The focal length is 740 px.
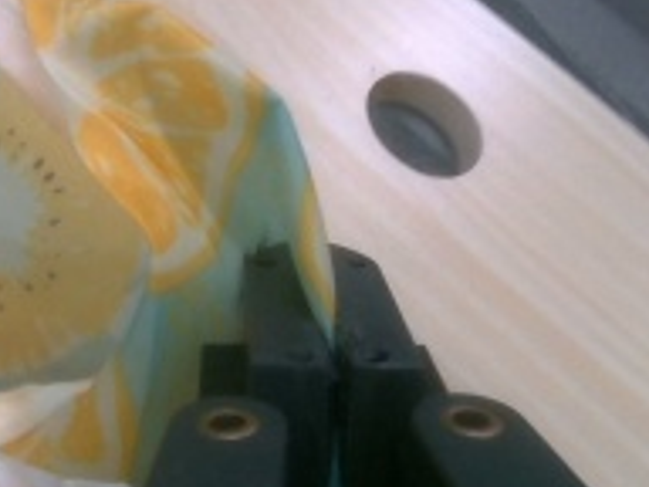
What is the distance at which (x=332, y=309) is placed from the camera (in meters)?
0.09

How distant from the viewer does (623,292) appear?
0.983ft

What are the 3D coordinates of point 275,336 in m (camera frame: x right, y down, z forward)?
(-0.006, 0.011, 0.083)

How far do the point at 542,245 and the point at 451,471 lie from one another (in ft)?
0.80

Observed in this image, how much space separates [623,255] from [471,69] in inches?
3.90

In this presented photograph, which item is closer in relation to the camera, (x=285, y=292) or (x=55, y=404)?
(x=285, y=292)

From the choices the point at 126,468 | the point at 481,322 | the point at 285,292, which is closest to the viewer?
the point at 285,292

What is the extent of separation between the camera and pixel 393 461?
0.08 metres

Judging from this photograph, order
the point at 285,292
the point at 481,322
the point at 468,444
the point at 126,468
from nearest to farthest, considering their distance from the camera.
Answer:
the point at 468,444, the point at 285,292, the point at 126,468, the point at 481,322

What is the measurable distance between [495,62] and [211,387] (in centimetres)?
28.6

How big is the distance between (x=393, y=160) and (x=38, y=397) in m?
0.18

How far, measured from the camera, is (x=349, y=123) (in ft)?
0.93

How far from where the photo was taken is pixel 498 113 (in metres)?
0.32

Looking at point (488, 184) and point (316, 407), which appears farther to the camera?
point (488, 184)

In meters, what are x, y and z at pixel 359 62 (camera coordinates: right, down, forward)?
(0.014, -0.073, 0.303)

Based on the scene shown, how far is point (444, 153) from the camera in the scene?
30.5 cm

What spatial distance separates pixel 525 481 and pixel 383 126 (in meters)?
0.24

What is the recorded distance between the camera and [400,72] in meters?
0.31

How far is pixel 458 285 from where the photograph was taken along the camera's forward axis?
26.9 cm

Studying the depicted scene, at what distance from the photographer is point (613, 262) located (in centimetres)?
30.5

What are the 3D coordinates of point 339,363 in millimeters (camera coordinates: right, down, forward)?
(2, 13, 82)

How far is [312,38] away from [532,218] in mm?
112

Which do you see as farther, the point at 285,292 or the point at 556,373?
the point at 556,373
